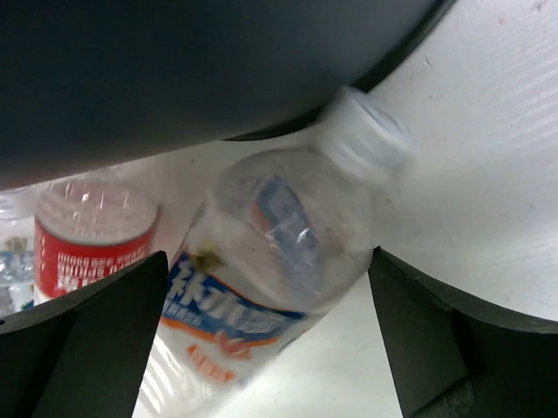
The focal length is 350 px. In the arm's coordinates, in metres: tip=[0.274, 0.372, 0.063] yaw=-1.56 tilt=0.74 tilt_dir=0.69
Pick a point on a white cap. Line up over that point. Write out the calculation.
White cap: pixel (364, 141)
Where the gripper would land: (268, 256)
Error right in the image ~ 0.033 m
Error up in the image ~ 0.049 m
Image right, in the arm's axes = (cos(yaw), sin(yaw)) = (cos(-1.56), sin(-1.56)) = (0.011, -1.000)
Image up, in the arm's axes = (-sin(yaw), cos(yaw)) = (1.000, 0.011)
Move = error right * image right + error up * image up = 0.033 * (0.011, -1.000) + 0.049 * (1.000, 0.011) = (0.049, -0.032) m
Goal = tip + move = (0.274, 0.372) + (0.049, -0.032) = (0.323, 0.340) m
Distance to move = sqrt(0.049**2 + (-0.032)**2) = 0.059 m
Already lined up (within 0.02 m)? 0.059 >= 0.02, so no
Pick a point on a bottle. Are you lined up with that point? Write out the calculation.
Bottle: pixel (277, 244)
Where the gripper would land: (268, 256)
Error right in the image ~ 0.014 m
Error up in the image ~ 0.016 m
Image right, in the arm's axes = (cos(yaw), sin(yaw)) = (cos(-1.56), sin(-1.56)) = (0.011, -1.000)
Image up, in the arm's axes = (-sin(yaw), cos(yaw)) = (1.000, 0.011)
Move = error right * image right + error up * image up = 0.014 * (0.011, -1.000) + 0.016 * (1.000, 0.011) = (0.016, -0.014) m
Goal = tip + move = (0.274, 0.372) + (0.016, -0.014) = (0.290, 0.358) m
Distance to move = sqrt(0.016**2 + (-0.014)**2) = 0.021 m
Lined up (within 0.02 m)? 0.021 >= 0.02, so no
